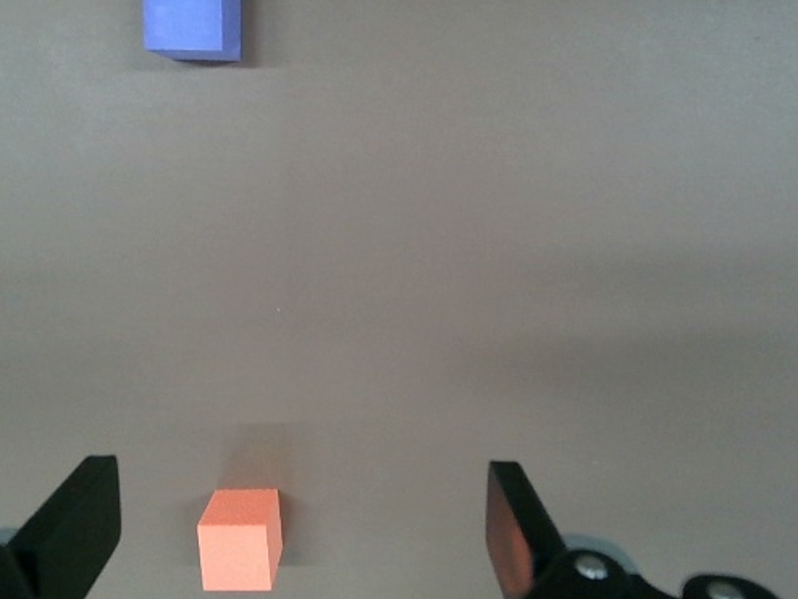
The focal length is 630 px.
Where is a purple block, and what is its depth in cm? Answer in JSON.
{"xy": [191, 12], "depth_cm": 46.0}
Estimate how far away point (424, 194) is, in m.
0.535
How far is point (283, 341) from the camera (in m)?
0.563
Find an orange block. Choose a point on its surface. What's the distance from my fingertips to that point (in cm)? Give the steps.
Where the fingertips would meet: pixel (308, 472), depth ≈ 16.4 cm
Orange block: pixel (239, 540), depth ≈ 53.3 cm
Ahead = object depth − fingertip depth = 53.3 − 16.4 = 36.9 cm
Right of the fingertips ≈ -8.3 cm
Down from the fingertips ≈ 19.4 cm
Total distance = √(ahead² + right² + down²) = √(36.9² + (-8.3)² + 19.4²) = 42.5 cm
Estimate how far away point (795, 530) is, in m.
0.569
